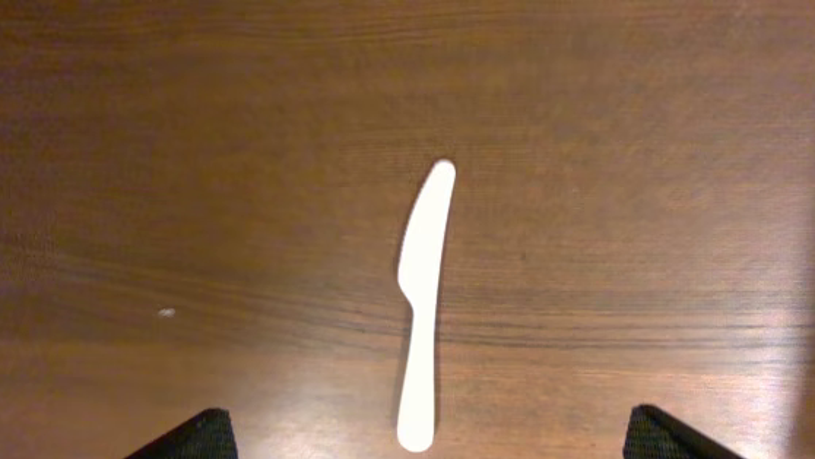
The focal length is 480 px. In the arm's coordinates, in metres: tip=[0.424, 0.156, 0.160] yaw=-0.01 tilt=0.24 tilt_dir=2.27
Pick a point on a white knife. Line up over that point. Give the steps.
White knife: at (424, 239)
Where the gripper would land: (482, 242)
Offset right in the picture ≈ -0.031 m
Offset up in the picture ≈ 0.003 m
Picture right, in the arm's axes = (cos(yaw), sin(yaw)) = (cos(-0.01), sin(-0.01)) = (1.000, -0.010)
Picture up, in the arm's axes = (-sin(yaw), cos(yaw)) = (0.010, 1.000)
Move = offset right × picture right + offset up × picture up = -0.031 × (1.000, -0.010) + 0.003 × (0.010, 1.000) = (-0.031, 0.003) m
New position = tip + move = (0.424, 0.156) + (-0.031, 0.003) = (0.393, 0.159) m
Length of the move = √((-0.031)² + 0.003²) = 0.031 m
Already lined up (within 0.02 m)? 0.031 ≥ 0.02, so no
